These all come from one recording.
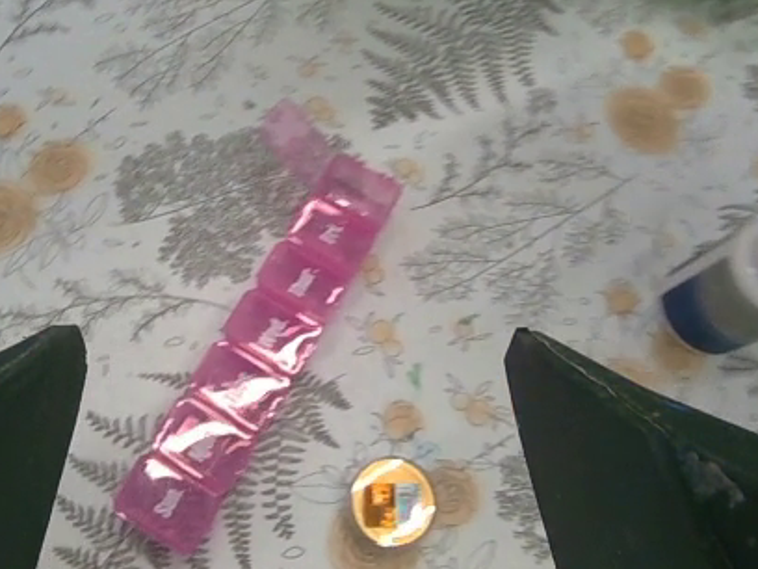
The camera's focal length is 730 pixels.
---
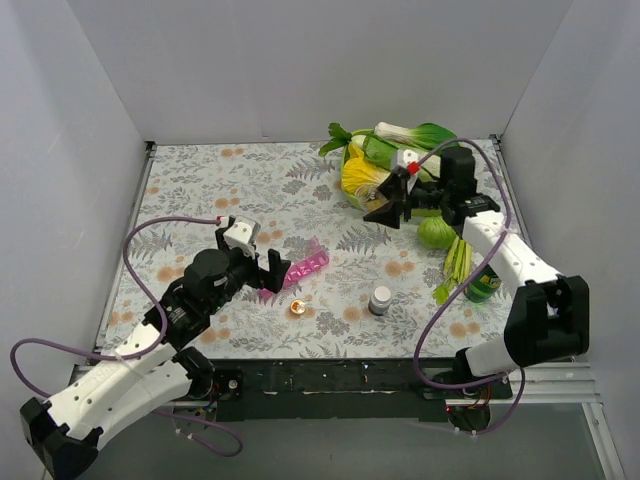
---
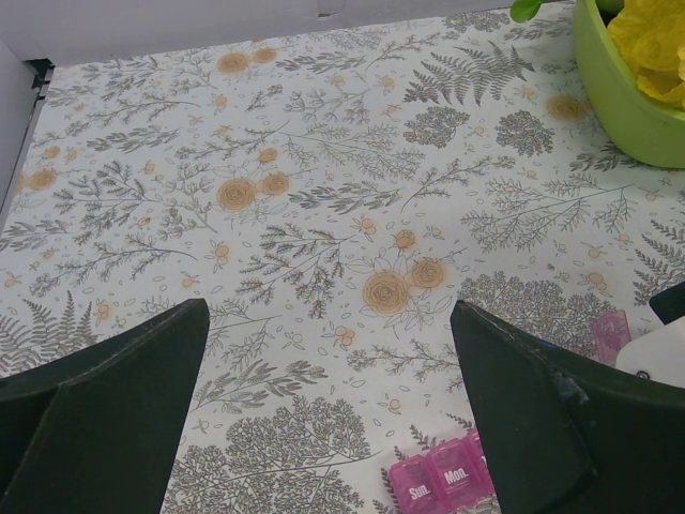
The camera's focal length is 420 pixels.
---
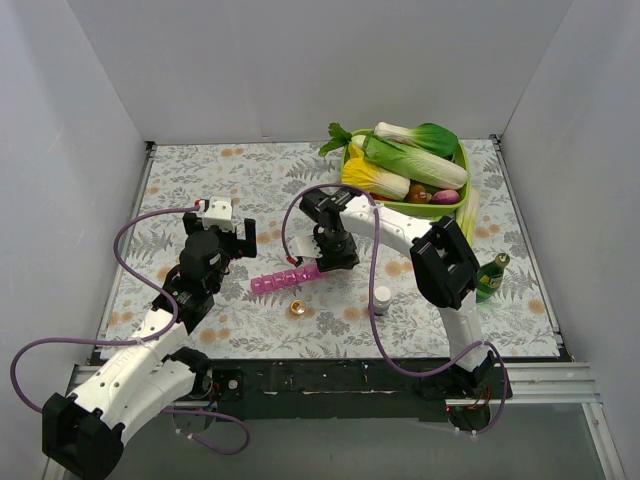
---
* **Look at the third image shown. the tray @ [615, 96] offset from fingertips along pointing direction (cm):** 27.3
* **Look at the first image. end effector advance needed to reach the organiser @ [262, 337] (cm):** 10.0
